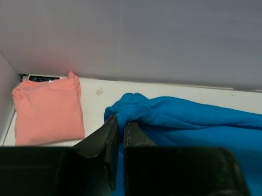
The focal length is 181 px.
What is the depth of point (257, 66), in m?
0.601
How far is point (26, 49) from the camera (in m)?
0.557
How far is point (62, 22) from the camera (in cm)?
46.6
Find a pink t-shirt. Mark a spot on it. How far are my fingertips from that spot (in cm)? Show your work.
Where the fingertips would meet: pixel (122, 117), depth: about 14.9 cm
Pink t-shirt: pixel (48, 109), depth: about 55.8 cm
Forward = object depth - fingertip depth = 55.8 - 14.9 = 40.9 cm
Right of the fingertips: about -24.7 cm
Down from the fingertips: about 2.3 cm
Straight-line distance = sqrt(forward^2 + right^2 + down^2) = sqrt(40.9^2 + (-24.7)^2 + 2.3^2) = 47.8 cm
